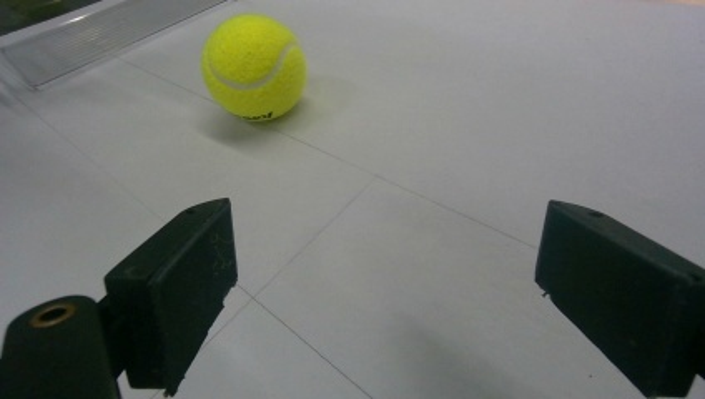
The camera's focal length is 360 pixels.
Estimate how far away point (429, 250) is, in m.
0.17
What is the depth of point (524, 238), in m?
0.17
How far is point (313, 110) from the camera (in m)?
0.26
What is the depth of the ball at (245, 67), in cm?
22.0
